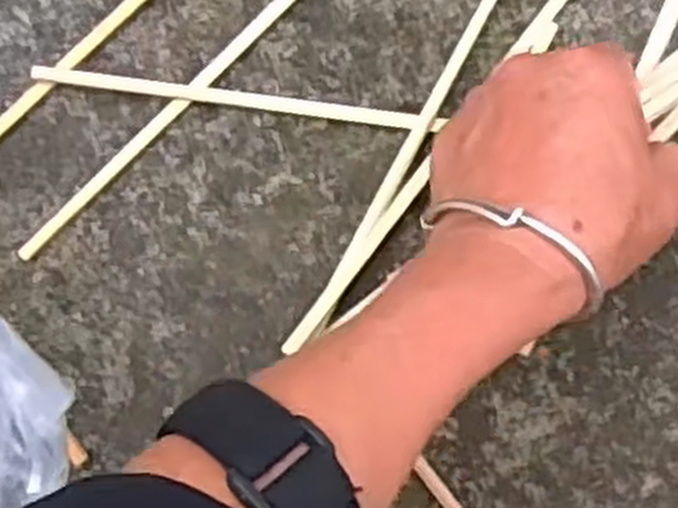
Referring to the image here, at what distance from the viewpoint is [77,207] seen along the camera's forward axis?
42.9 centimetres

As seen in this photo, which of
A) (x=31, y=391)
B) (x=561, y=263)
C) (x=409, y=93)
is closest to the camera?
(x=561, y=263)

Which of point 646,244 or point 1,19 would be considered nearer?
point 646,244

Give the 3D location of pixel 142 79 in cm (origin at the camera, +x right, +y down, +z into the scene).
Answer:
(-8.3, -7.4, 42.0)

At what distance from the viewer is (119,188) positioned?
0.43 metres

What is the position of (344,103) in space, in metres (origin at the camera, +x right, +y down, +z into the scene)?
(0.002, -0.063, 0.418)

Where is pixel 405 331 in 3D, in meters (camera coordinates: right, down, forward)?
(0.019, 0.022, 0.287)

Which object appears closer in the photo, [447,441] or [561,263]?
[561,263]

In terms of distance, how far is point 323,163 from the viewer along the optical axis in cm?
42.2

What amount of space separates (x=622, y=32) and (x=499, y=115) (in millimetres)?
97

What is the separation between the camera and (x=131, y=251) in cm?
43.1

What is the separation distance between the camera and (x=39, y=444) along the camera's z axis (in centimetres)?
36.8

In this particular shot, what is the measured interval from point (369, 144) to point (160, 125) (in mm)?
89

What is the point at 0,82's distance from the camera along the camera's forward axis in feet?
1.40

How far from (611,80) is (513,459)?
172mm

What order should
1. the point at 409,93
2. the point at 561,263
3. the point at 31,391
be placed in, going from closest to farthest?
1. the point at 561,263
2. the point at 31,391
3. the point at 409,93

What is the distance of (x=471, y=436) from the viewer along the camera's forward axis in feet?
1.41

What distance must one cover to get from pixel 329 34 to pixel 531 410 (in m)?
0.18

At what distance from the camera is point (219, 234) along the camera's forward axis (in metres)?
0.43

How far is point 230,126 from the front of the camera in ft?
1.38

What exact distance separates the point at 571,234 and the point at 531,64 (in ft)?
0.22

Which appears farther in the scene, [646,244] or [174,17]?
[174,17]

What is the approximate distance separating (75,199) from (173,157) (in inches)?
1.84
